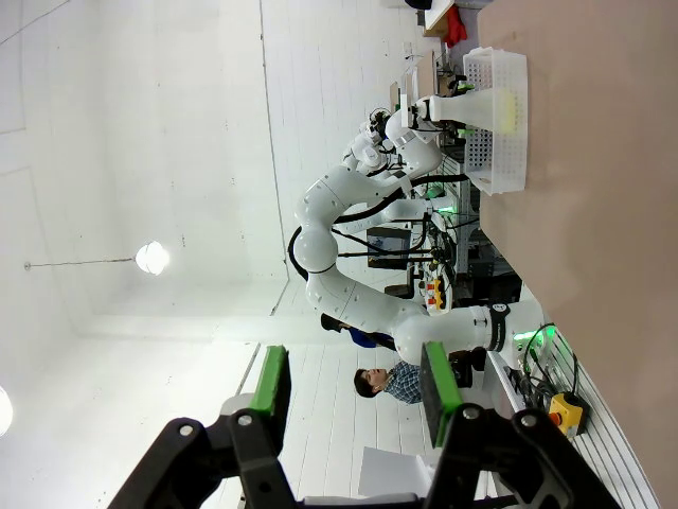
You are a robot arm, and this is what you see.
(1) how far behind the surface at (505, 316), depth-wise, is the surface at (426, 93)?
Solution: 79 centimeters
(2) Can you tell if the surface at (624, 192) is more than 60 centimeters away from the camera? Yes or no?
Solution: no
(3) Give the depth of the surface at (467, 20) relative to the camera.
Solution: 343 centimeters
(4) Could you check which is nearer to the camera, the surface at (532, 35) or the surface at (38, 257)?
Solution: the surface at (532, 35)
